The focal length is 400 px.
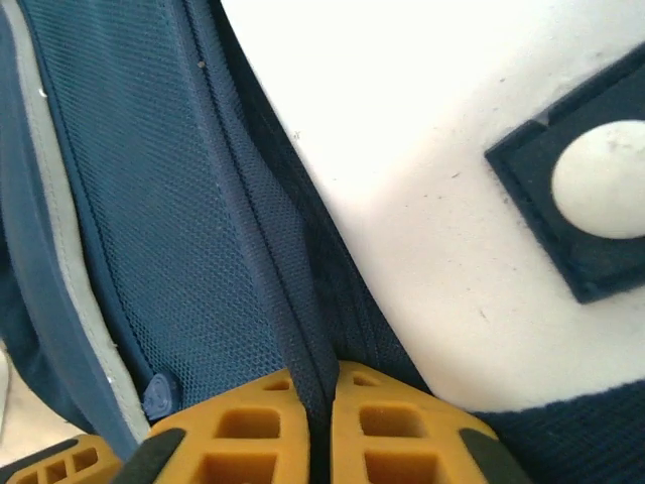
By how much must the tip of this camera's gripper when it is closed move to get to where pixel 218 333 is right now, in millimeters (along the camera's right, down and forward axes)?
(-29, -8, 14)

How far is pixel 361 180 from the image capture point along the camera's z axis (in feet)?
0.247

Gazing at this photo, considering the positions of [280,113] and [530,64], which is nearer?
[530,64]

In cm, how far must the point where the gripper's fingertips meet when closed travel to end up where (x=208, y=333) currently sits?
3.7

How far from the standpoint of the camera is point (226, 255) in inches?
4.08

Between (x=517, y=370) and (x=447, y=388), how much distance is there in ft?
0.045

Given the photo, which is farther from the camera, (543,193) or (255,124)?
(255,124)

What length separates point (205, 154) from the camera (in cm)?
10.4

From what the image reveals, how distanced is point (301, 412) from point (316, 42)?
0.069m

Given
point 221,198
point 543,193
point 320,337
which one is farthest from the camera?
point 221,198

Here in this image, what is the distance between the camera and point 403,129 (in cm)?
6.9

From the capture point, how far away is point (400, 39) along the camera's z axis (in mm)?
67

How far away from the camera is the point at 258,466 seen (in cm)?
6.0

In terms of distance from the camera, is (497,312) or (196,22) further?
(196,22)

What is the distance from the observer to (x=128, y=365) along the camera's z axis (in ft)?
0.449

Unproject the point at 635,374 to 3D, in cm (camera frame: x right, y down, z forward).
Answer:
(4.4, 1.9, 5.5)

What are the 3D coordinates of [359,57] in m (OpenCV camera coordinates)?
(0.007, -0.033, 0.072)

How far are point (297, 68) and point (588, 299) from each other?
65 mm

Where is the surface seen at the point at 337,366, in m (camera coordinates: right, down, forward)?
(0.003, 0.026, 0.080)

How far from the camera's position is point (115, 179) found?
0.131 metres

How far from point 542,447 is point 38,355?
22.2cm

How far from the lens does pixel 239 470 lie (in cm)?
6.0

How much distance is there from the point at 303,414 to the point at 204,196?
0.063 metres

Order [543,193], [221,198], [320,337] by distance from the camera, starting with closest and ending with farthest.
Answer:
[543,193] → [320,337] → [221,198]

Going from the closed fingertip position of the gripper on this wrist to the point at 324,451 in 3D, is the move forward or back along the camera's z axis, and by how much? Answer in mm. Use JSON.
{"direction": "back", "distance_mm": 24}

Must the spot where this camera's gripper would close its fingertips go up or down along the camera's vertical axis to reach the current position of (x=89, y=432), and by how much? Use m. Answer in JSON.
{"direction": "down", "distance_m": 0.062}
